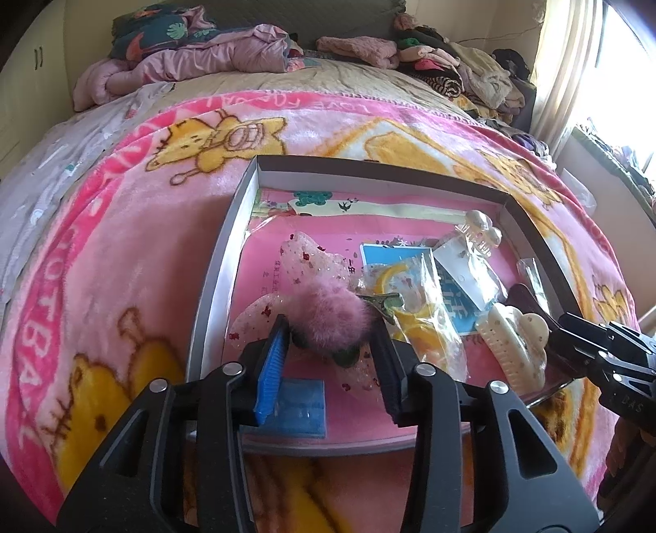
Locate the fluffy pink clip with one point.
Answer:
column 332, row 316
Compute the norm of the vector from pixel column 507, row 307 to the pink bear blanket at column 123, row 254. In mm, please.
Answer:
312
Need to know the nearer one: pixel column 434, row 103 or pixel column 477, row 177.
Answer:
pixel column 477, row 177
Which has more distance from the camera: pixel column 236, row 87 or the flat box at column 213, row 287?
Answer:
pixel column 236, row 87
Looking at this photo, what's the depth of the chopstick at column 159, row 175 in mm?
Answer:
not found
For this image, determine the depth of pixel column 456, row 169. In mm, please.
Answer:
340
